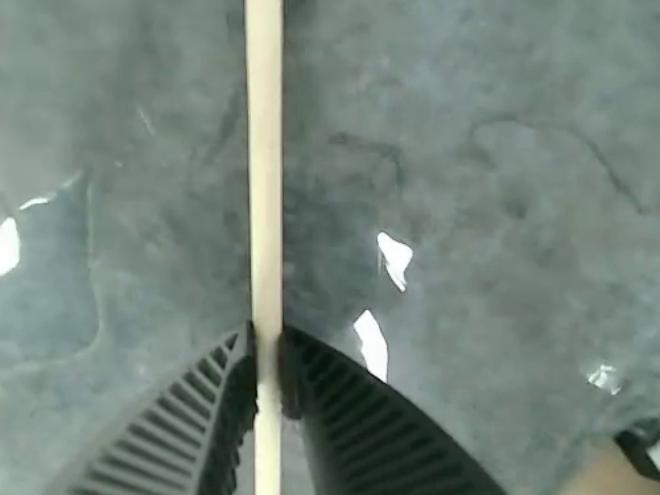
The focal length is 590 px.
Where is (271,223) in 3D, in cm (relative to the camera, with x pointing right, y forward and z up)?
(-1.1, 11.4, 0.5)

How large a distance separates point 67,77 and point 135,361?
2.31 inches

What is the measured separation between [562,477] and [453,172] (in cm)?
8.0

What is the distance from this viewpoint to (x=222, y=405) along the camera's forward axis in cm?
10.0

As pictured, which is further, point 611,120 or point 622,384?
point 622,384

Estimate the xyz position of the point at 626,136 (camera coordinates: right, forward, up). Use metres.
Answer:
(0.054, 0.112, 0.020)

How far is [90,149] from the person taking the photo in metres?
0.108

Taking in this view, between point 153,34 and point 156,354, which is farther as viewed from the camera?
point 156,354

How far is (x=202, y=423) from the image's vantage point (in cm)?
9.6

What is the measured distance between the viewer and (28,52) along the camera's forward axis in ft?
0.332

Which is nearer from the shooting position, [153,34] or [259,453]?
[153,34]

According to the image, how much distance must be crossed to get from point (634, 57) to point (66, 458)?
0.467 feet

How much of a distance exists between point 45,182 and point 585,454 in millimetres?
130

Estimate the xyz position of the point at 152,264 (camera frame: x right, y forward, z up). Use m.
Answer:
(-0.035, 0.117, -0.003)

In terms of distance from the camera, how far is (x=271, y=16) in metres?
0.100

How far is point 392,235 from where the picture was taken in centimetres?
11.7

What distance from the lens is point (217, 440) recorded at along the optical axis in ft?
0.309

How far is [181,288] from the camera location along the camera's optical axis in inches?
4.71

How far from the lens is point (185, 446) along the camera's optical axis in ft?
0.298

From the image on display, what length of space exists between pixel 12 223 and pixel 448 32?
8.8 centimetres

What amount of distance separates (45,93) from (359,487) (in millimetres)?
84
